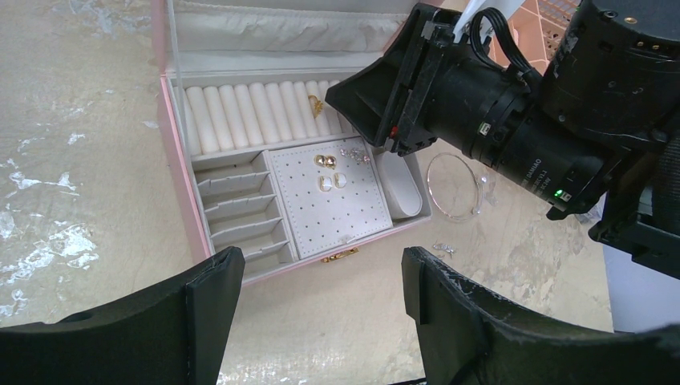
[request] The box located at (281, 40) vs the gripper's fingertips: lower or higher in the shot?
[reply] higher
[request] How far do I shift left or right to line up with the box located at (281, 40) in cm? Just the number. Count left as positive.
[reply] 4.5
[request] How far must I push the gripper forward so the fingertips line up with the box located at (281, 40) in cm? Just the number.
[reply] 20.7
